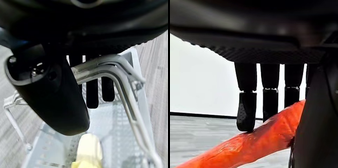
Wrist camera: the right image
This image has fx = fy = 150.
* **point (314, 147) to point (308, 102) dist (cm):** 2
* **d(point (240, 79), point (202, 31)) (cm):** 8
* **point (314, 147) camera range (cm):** 6
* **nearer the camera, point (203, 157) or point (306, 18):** point (306, 18)
